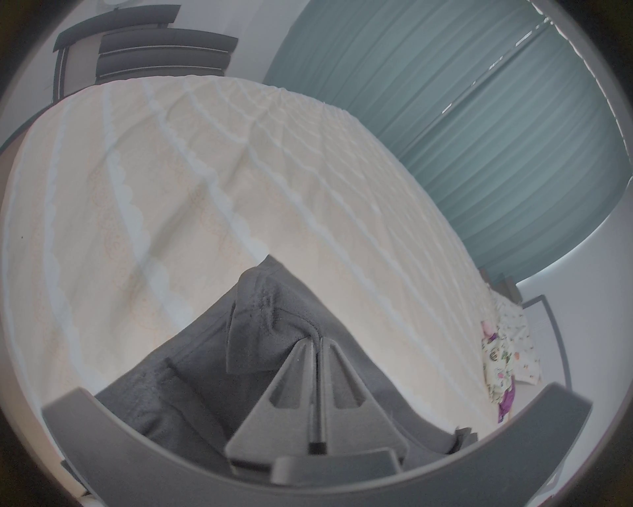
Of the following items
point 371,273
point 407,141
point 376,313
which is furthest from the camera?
point 407,141

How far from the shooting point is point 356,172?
360mm

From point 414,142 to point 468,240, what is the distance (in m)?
0.962

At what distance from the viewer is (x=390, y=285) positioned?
0.735 feet

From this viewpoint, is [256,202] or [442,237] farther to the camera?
[442,237]

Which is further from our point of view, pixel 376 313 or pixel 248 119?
pixel 248 119

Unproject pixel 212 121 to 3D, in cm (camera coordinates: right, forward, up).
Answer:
(-15.2, 19.0, 19.5)

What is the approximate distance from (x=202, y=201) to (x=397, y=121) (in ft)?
4.996

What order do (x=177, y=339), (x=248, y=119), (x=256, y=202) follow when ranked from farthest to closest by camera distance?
1. (x=248, y=119)
2. (x=256, y=202)
3. (x=177, y=339)

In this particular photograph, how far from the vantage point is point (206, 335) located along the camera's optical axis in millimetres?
93

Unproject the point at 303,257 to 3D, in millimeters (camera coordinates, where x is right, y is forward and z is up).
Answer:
(-11, 167, -4)

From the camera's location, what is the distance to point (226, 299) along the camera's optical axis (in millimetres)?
111

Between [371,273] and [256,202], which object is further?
[371,273]

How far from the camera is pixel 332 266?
181mm

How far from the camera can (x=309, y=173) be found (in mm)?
244

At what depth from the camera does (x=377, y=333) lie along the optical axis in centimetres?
17.2

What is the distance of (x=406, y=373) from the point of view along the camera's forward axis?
0.167m

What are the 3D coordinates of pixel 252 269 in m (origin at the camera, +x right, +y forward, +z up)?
(-0.050, 0.131, -0.012)

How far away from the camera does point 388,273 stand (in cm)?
23.5

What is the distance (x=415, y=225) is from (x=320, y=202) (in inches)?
12.86

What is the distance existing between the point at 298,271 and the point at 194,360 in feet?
0.351

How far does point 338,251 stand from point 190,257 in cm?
14.9

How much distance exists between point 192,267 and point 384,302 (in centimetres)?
20.4
